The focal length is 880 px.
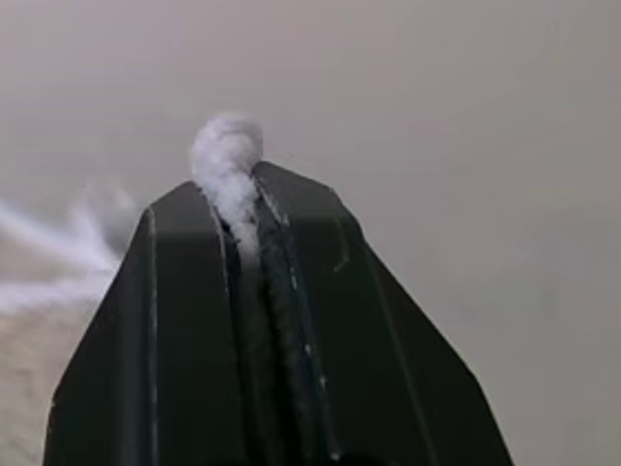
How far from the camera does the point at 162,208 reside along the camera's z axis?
8.5 cm

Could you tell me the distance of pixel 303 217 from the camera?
3.18 inches

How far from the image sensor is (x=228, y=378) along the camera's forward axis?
66 millimetres

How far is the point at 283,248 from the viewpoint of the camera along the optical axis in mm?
78

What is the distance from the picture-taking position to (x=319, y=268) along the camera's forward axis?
75 millimetres

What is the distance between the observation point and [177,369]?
6.6cm

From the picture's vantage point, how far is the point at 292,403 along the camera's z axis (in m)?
0.070

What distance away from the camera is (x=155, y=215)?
8.3 centimetres

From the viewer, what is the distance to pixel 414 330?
2.96 inches
